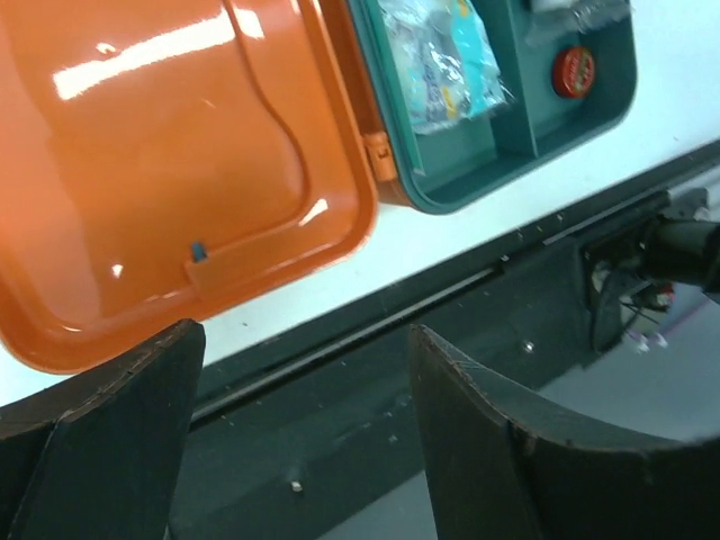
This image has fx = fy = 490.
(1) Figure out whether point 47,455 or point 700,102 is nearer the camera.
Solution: It's point 47,455.
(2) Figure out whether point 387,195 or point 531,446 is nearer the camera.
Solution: It's point 531,446.
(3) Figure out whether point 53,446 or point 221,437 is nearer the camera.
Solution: It's point 53,446.
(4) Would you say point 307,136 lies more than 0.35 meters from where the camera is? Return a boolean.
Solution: false
